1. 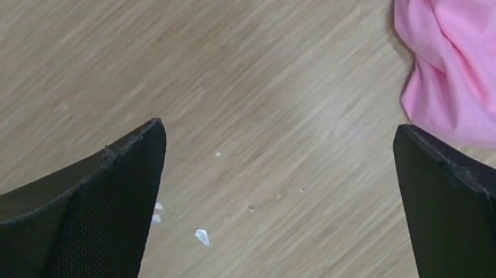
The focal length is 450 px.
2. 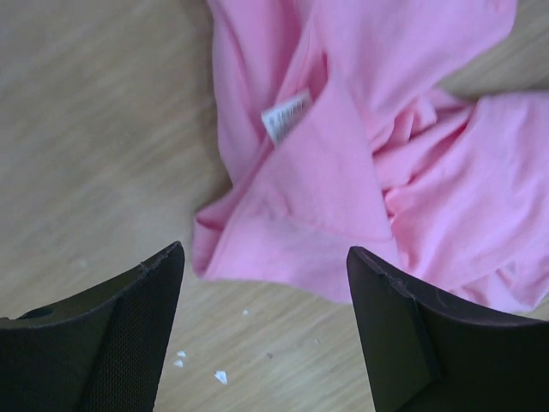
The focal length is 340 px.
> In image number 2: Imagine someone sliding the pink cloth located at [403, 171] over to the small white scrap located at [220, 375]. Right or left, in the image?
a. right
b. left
b
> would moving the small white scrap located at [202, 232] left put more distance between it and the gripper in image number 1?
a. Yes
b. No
a
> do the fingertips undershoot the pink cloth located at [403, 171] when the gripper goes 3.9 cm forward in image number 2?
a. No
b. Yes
b
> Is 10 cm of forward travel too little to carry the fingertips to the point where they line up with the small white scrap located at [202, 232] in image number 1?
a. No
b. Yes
a
